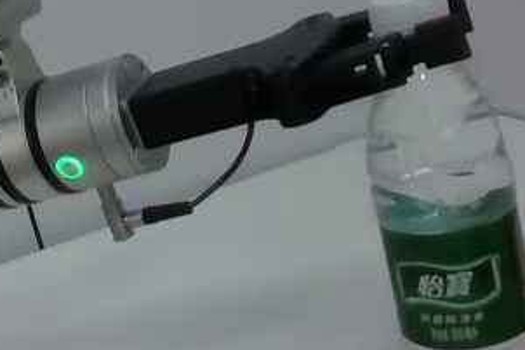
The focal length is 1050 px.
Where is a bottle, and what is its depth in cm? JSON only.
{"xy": [437, 159], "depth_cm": 44.7}
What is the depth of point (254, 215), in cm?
77.7
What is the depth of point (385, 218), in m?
0.469
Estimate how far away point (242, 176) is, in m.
0.907
